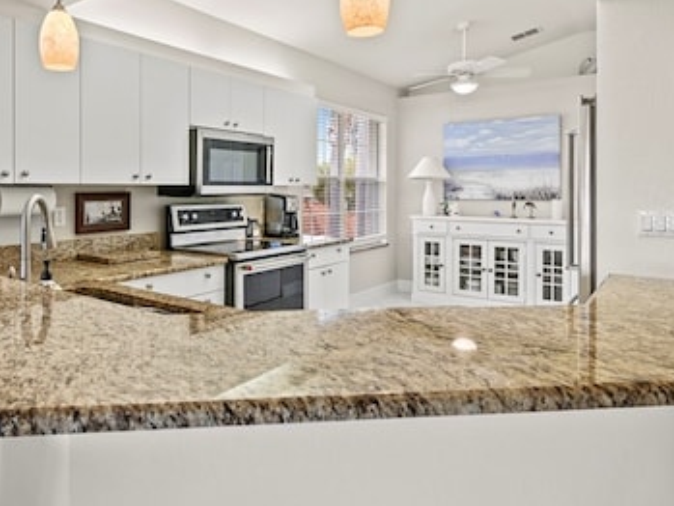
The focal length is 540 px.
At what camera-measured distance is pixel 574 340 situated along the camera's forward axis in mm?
1035

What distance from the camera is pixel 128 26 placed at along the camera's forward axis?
3128 millimetres

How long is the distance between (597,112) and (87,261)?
8.97 feet

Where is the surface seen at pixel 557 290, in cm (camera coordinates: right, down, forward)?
(200, 32, 552)

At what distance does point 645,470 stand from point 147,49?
3.13m

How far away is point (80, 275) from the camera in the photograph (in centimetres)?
248

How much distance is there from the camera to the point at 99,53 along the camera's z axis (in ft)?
8.84

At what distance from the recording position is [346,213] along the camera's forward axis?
586cm

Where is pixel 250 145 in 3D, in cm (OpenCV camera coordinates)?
(-66, -80, 389)

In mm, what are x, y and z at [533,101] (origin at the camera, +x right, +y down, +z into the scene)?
(2031, -1636, 6043)

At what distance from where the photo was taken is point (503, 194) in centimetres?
618

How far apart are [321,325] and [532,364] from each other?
357 mm

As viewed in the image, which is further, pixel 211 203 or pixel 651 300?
pixel 211 203

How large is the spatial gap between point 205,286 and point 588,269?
1.97m

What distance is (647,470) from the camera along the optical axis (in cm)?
113

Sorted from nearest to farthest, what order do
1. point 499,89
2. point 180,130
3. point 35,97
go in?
point 35,97
point 180,130
point 499,89

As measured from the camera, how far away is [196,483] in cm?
84

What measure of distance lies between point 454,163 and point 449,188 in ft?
0.96

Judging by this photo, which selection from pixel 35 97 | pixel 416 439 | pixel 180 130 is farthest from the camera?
pixel 180 130

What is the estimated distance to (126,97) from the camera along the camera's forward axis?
9.40 feet

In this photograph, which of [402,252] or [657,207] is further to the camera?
[402,252]

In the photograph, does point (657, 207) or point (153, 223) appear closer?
point (657, 207)

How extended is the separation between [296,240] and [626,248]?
7.96 ft
